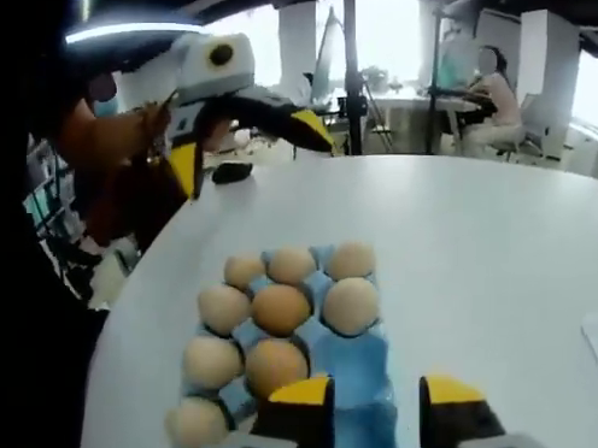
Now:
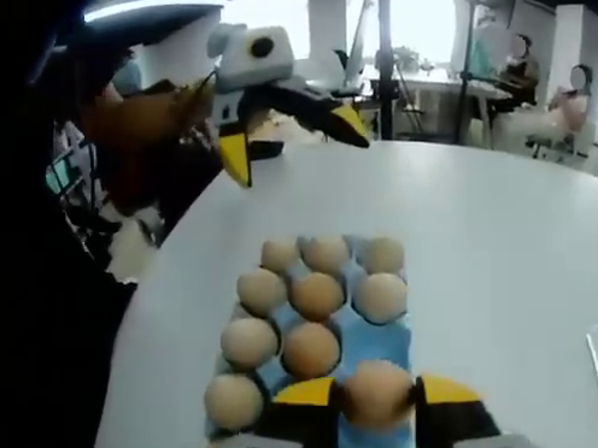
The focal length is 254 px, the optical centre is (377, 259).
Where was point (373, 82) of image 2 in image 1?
[340, 99]
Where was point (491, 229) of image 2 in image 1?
[467, 231]
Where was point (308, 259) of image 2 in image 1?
[272, 272]
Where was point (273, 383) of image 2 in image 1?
[237, 406]
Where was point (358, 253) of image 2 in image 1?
[325, 264]
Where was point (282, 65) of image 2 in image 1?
[243, 73]
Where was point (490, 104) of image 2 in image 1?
[459, 117]
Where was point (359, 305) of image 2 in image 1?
[328, 316]
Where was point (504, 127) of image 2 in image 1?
[474, 137]
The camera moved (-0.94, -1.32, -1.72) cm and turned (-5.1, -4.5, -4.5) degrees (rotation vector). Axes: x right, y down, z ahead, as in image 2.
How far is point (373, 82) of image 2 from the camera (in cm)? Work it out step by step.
Match in image 1: (340, 99)
Lens distortion: too large to triangulate
Depth ≈ 59.5 cm
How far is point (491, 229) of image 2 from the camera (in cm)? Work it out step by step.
Match in image 1: (467, 231)
Lens distortion: too large to triangulate
Depth ≈ 31.2 cm
